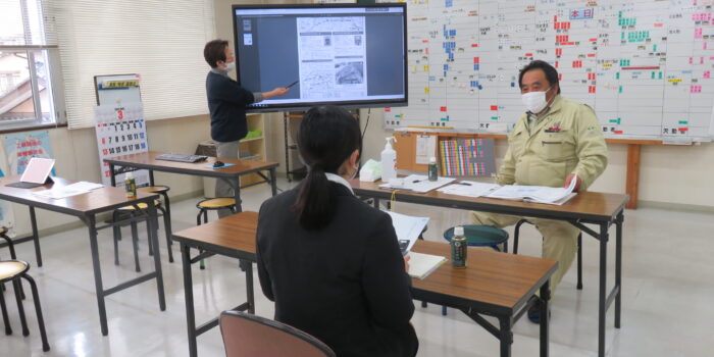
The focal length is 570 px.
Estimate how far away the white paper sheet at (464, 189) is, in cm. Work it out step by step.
Endpoints: (437, 190), (500, 186)
Physical size ≈ 32.2 cm
Apparent size = √((500 - 437)² + (190 - 186)²) = 63 px
Distance = focal length · physical size / apparent size = 570 · 32.2 / 63 = 291.3 cm
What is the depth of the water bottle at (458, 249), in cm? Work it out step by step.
Endpoints: (457, 226), (460, 267)
Physical size ≈ 13.8 cm
Apparent size = √((460 - 457)² + (267 - 226)²) = 41 px
Distance = focal length · physical size / apparent size = 570 · 13.8 / 41 = 191.9 cm
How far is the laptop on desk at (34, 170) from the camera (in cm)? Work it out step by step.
Endpoints: (7, 185), (54, 159)
Physical size ≈ 33.3 cm
Apparent size = √((54 - 7)² + (185 - 159)²) = 54 px
Distance = focal length · physical size / apparent size = 570 · 33.3 / 54 = 351.5 cm
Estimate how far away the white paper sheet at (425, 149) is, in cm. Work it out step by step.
Endpoints: (425, 134), (425, 164)
Physical size ≈ 30.8 cm
Apparent size = 164 - 134 = 30 px
Distance = focal length · physical size / apparent size = 570 · 30.8 / 30 = 585.2 cm
